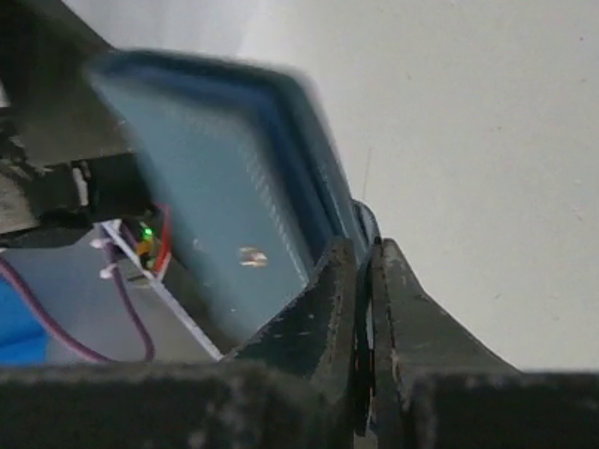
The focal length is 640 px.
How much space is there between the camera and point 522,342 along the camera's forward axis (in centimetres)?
33.8

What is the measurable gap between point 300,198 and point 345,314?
2.04 inches

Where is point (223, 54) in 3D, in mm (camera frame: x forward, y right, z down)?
(459, -53, -122)

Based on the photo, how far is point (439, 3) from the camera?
1.108 feet

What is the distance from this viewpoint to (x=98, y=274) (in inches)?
23.89

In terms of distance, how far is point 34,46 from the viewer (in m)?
0.218

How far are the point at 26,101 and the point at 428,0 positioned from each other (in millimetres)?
216

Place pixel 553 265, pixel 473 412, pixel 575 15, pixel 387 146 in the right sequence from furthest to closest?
pixel 387 146 → pixel 553 265 → pixel 575 15 → pixel 473 412

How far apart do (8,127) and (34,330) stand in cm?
47.4

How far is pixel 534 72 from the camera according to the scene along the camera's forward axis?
308mm

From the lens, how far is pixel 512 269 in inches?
13.21

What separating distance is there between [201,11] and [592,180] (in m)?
0.305

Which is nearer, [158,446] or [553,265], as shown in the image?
[158,446]

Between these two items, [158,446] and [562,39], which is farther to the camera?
[562,39]

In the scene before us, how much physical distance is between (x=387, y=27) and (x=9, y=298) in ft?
1.646

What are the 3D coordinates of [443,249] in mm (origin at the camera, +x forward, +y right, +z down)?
(362, 83, 14)

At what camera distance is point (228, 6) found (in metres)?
0.448

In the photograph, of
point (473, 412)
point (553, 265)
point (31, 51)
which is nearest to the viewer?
point (473, 412)

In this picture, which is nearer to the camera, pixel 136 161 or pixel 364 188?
pixel 364 188

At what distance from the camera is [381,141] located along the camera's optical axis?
379 mm

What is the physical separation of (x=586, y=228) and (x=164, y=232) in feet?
1.044

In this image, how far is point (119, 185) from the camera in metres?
0.477

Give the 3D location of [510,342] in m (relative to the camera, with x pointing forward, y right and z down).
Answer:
(0.344, 0.116, 0.064)
